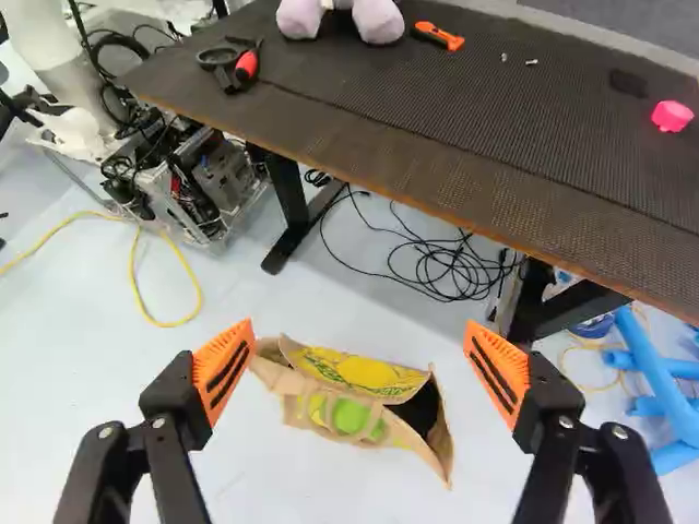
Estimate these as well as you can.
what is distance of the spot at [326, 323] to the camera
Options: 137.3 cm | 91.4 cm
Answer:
91.4 cm
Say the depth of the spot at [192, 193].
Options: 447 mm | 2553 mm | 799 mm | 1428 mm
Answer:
799 mm
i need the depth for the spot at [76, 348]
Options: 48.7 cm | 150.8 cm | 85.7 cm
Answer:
85.7 cm
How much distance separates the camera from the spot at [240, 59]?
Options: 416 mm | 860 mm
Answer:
416 mm
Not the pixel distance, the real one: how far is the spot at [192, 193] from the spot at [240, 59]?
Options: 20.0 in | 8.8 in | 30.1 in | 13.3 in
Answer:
20.0 in
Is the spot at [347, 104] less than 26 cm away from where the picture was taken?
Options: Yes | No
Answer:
No
